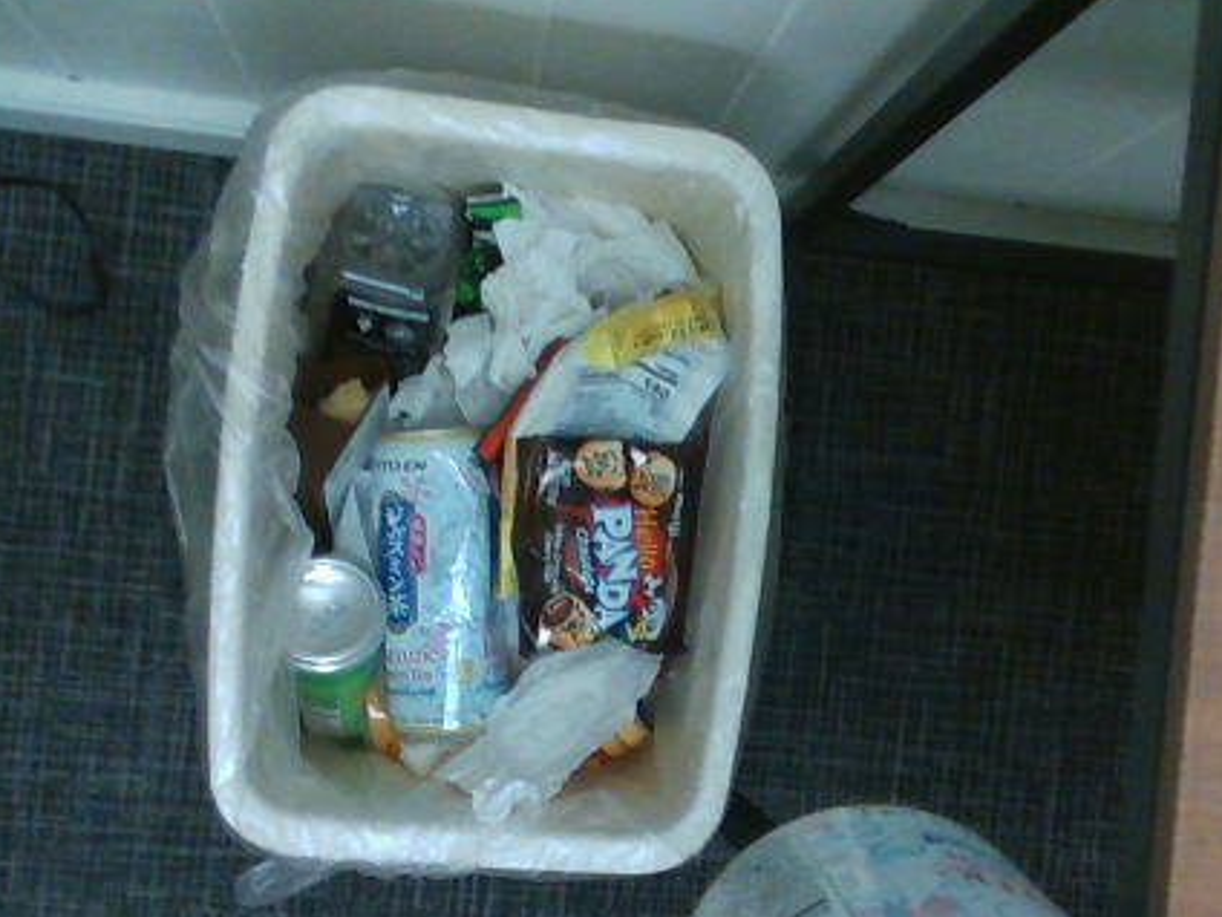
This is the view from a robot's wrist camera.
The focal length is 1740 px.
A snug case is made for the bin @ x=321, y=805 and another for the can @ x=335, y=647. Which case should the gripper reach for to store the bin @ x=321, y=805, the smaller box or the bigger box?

the bigger box

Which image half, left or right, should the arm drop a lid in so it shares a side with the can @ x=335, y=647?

left

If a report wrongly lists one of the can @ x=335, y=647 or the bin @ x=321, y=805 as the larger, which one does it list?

the can

